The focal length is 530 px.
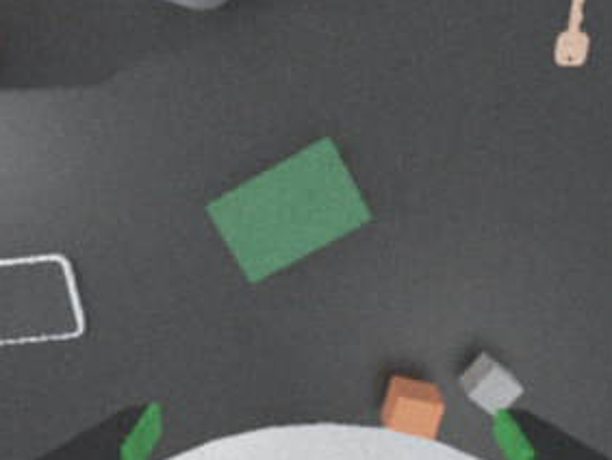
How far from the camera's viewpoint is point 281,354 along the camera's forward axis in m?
0.444

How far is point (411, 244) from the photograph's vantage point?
0.424 m

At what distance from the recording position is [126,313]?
44.3 cm

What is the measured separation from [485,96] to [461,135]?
0.032 m

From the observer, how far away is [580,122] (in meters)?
0.404

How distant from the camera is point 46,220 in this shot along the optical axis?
0.433m

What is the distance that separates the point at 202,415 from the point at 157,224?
173 mm

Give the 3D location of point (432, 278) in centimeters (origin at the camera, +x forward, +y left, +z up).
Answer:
(42.8, -10.5, -4.1)

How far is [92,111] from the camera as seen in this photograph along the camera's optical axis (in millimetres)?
417

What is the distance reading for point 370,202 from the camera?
42.0cm

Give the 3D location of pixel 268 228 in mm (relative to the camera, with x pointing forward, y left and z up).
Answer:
(398, 28, 0)

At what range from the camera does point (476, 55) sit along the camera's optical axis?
40.0 centimetres
